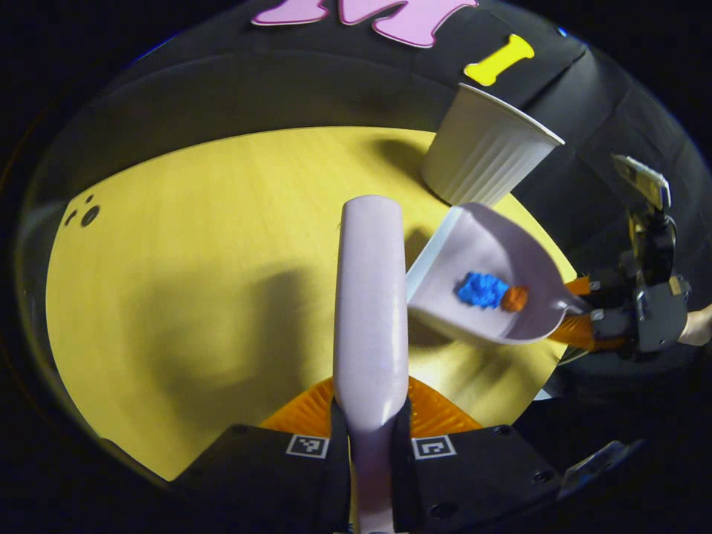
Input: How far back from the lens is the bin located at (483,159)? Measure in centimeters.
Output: 28.2 centimeters.
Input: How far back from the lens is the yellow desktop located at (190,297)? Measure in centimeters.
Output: 19.6 centimeters.
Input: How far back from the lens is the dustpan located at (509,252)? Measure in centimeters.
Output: 28.2 centimeters.
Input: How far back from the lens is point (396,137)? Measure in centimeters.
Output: 47.9 centimeters.
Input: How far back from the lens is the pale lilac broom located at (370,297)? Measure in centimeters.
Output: 11.5 centimeters.
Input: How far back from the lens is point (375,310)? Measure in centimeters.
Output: 11.3 centimeters.
